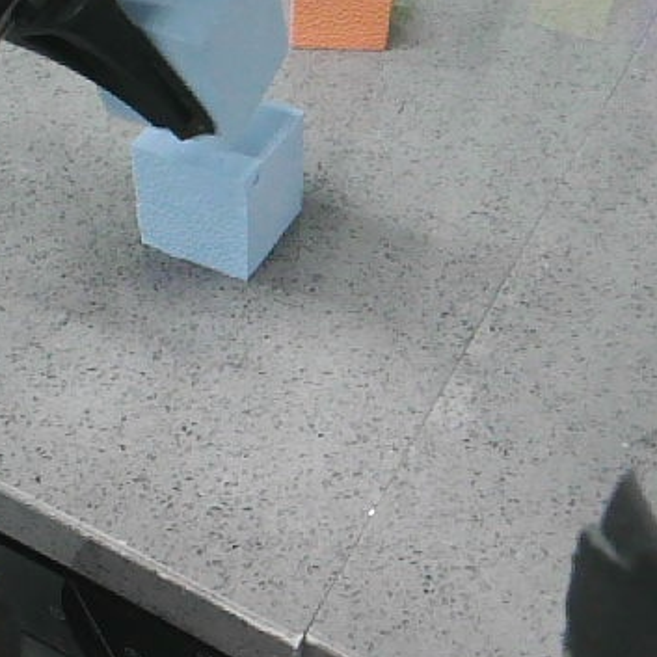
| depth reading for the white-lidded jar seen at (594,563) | Not in view |
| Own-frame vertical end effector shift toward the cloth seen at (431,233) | No cloth visible |
